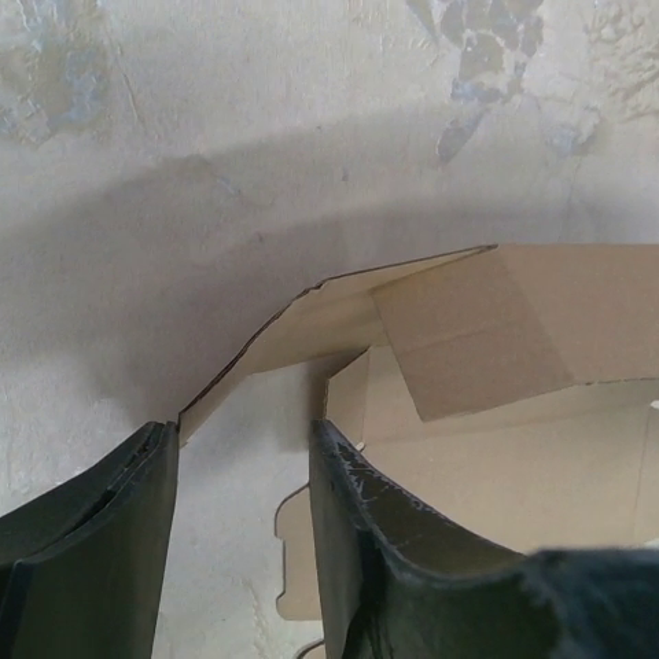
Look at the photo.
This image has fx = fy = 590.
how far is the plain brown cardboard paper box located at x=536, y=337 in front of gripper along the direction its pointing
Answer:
Approx. 2.1 cm.
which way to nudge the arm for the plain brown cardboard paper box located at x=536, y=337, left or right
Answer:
Right.
